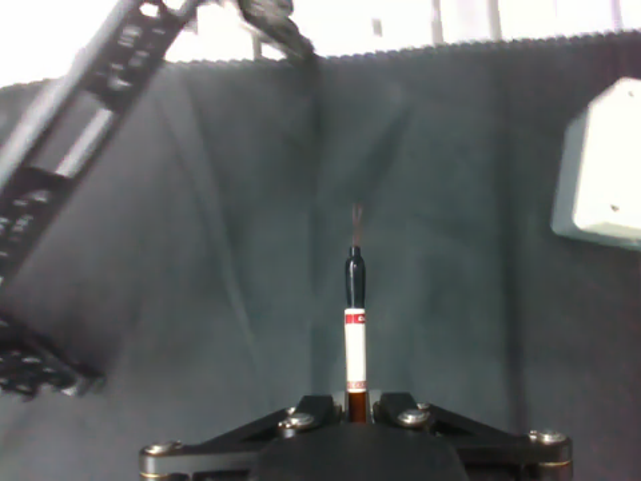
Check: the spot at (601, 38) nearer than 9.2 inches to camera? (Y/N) N
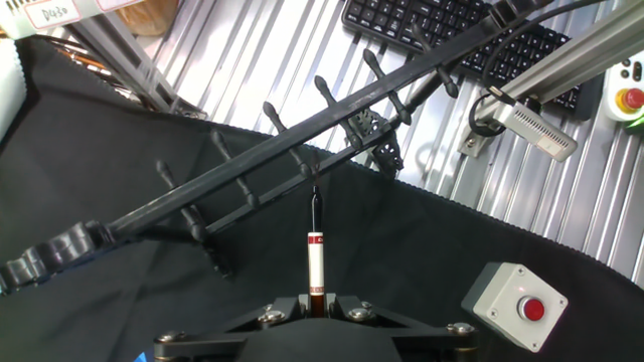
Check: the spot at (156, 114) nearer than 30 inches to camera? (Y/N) Y
